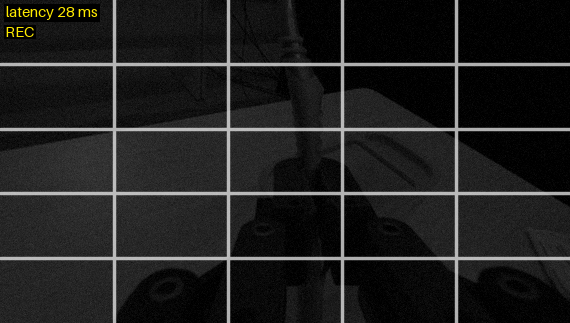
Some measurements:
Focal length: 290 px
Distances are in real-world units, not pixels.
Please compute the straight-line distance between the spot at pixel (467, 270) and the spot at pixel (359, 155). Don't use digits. nineteen centimetres
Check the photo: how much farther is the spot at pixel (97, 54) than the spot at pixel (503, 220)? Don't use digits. one hundred fifty-nine centimetres
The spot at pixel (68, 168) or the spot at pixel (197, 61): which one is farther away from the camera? the spot at pixel (197, 61)
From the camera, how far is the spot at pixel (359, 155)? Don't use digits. twenty-seven centimetres
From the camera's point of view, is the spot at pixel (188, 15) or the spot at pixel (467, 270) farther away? the spot at pixel (188, 15)
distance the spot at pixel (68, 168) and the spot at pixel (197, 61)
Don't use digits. one hundred forty-one centimetres
